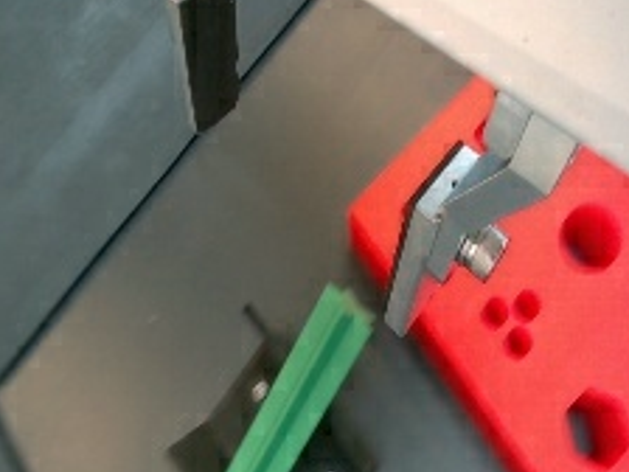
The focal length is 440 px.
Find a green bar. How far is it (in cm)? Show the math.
Position in the image: (335, 335)
Endpoints: (265, 402), (312, 428)
Size in pixels = √((312 − 265)² + (428 − 402)²) = 54 px
Physical size ≈ 3.4 cm
Distance from the camera = focal length × physical size ÷ size in pixels = 440 × 3.4 ÷ 54 = 27.7 cm
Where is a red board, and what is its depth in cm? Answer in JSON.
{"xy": [551, 344], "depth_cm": 28.4}
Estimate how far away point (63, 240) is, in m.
0.41
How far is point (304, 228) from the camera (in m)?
0.39
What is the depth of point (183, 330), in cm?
39.5
